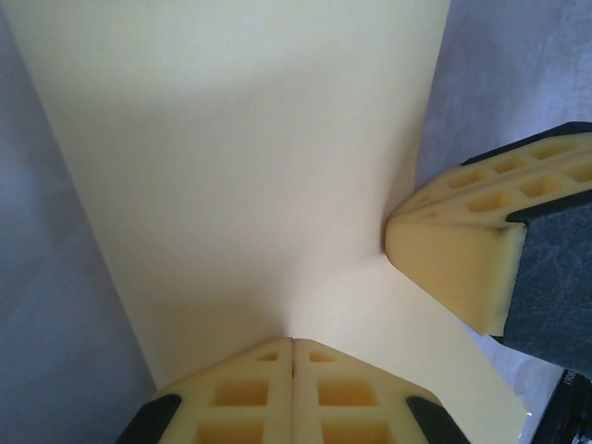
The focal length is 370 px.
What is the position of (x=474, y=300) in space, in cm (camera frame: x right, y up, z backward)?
(4.8, -2.0, -9.4)

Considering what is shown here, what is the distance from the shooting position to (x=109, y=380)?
0.221 feet

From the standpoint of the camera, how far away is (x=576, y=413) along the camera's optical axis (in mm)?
316

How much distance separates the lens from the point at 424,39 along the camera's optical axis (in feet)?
0.39

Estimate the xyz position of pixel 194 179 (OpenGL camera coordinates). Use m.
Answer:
(-0.019, 0.009, -0.073)

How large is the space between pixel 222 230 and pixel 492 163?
9.0 centimetres

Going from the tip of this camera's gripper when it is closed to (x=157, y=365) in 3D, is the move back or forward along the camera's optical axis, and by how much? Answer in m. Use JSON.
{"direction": "back", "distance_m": 0.021}

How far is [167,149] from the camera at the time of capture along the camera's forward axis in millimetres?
69

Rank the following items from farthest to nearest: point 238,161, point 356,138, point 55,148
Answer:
point 356,138 → point 238,161 → point 55,148

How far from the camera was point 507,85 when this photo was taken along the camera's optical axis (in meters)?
0.17

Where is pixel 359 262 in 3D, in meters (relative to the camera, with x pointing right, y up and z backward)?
(0.021, -0.011, -0.111)

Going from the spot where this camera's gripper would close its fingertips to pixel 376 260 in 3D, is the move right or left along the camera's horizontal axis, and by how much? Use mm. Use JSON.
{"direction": "right", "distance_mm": 27}

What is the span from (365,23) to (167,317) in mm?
91

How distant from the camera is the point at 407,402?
6.2cm

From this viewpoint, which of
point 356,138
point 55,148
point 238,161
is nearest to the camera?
point 55,148

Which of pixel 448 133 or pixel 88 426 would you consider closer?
pixel 88 426

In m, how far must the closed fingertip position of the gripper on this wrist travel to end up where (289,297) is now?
0.02

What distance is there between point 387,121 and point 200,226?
2.69 inches

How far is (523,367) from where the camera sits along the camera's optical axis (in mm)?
238

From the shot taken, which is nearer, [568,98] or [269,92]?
[269,92]

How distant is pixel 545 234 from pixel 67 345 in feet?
0.33

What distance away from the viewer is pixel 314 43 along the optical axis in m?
0.09

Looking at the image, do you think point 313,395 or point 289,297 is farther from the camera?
point 289,297

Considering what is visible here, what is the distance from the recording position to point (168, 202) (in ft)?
0.23

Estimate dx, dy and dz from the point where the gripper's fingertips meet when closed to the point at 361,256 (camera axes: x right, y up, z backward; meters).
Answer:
(0.021, 0.025, -0.018)

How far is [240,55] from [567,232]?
3.19 inches

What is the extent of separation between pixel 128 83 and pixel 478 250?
85 millimetres
